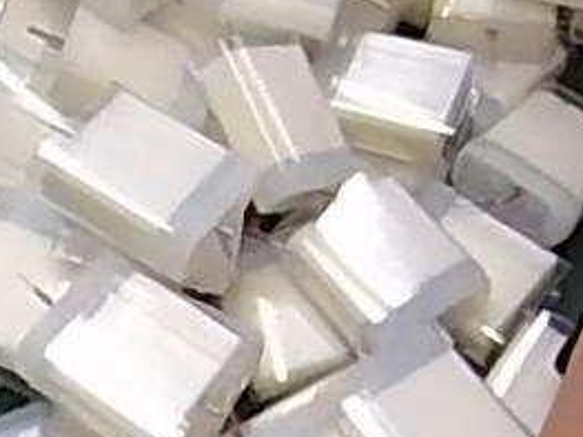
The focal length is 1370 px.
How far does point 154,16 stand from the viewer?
0.423 metres

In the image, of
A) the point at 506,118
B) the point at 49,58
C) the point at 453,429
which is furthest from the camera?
the point at 506,118

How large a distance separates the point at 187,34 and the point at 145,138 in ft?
0.206

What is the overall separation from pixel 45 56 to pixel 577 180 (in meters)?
0.170

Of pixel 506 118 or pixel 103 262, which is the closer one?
pixel 103 262

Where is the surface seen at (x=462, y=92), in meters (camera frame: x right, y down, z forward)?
(0.054, -0.040, 0.441)

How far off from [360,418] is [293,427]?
1.8 centimetres

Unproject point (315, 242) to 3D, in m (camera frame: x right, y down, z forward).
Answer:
(0.007, 0.007, 0.398)

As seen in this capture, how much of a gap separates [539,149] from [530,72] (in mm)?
37

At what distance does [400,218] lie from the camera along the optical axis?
0.406 meters

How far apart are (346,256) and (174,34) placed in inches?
3.63

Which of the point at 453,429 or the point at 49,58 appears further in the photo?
the point at 49,58

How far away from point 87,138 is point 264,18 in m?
0.086

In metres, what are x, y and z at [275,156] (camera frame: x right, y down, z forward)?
(-0.004, -0.018, 0.390)

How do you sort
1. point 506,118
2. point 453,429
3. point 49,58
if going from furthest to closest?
point 506,118, point 49,58, point 453,429

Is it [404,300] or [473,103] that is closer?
[404,300]

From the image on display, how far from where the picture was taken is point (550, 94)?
457 mm

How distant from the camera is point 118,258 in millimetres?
369

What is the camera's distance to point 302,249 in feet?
1.309

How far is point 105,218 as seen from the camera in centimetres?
36.3

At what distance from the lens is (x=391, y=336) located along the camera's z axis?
382 mm

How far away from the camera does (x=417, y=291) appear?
0.392 metres

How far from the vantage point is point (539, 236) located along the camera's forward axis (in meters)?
0.425
